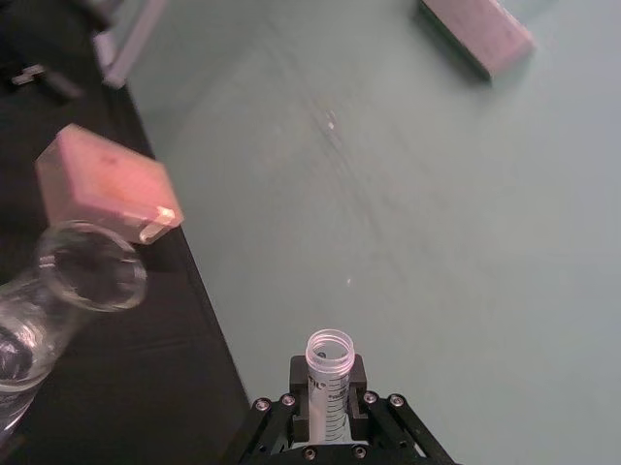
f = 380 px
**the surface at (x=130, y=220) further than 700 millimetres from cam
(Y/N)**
N

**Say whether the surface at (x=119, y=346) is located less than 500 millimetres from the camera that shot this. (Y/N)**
Y

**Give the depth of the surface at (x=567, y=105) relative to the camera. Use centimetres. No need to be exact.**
approx. 63 centimetres

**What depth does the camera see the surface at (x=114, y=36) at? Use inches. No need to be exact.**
approx. 22 inches

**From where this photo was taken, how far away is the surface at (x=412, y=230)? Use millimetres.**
approx. 714 millimetres

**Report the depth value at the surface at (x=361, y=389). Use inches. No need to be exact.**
approx. 6 inches

